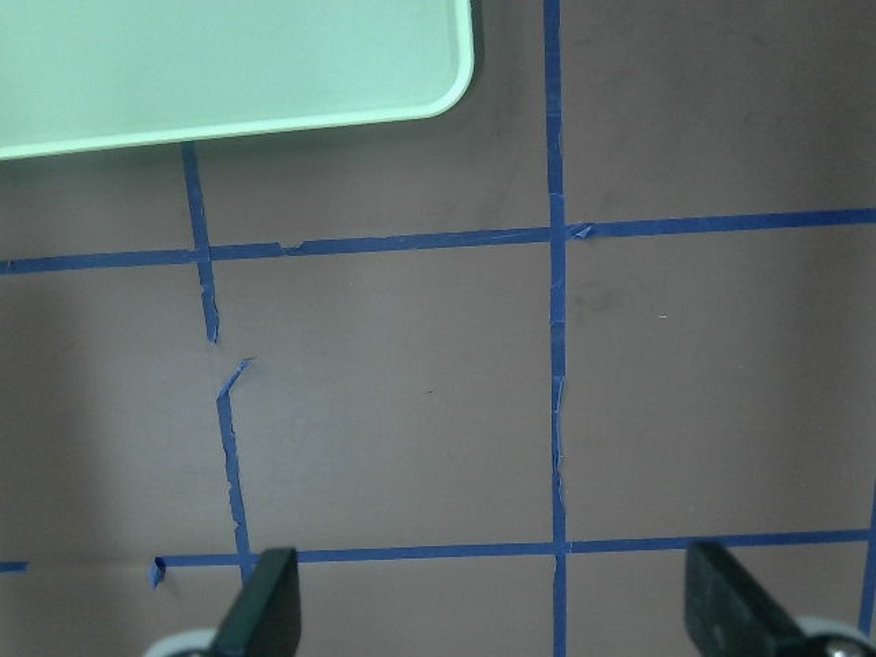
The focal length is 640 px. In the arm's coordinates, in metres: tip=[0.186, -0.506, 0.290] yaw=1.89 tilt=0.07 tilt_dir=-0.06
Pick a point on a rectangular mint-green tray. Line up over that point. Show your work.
Rectangular mint-green tray: at (99, 74)
Spot straight below the gripper: (471, 343)
Offset right in the image ~ -0.237 m
Offset up in the image ~ 0.185 m
Image right, in the arm's axes = (cos(yaw), sin(yaw)) = (cos(1.89), sin(1.89)) = (-0.314, 0.949)
Image up, in the arm's axes = (-sin(yaw), cos(yaw)) = (-0.949, -0.314)
Move = offset right * image right + offset up * image up = -0.237 * (-0.314, 0.949) + 0.185 * (-0.949, -0.314) = (-0.101, -0.283) m
Goal = tip + move = (0.186, -0.506) + (-0.101, -0.283) = (0.085, -0.789) m
Distance to move = sqrt((-0.101)**2 + (-0.283)**2) = 0.300 m
Lined up already (within 0.02 m)? 0.300 >= 0.02, so no
